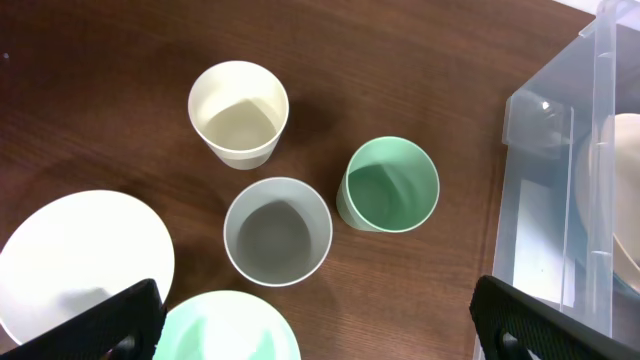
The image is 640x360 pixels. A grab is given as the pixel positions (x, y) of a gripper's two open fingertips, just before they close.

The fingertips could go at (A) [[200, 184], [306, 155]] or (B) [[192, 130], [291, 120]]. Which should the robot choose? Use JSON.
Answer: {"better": "B", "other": "slips"}

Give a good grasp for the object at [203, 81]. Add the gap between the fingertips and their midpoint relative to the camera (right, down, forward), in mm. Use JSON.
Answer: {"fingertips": [[200, 152], [290, 139]], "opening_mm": 90, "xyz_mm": [-76, -36, 328]}

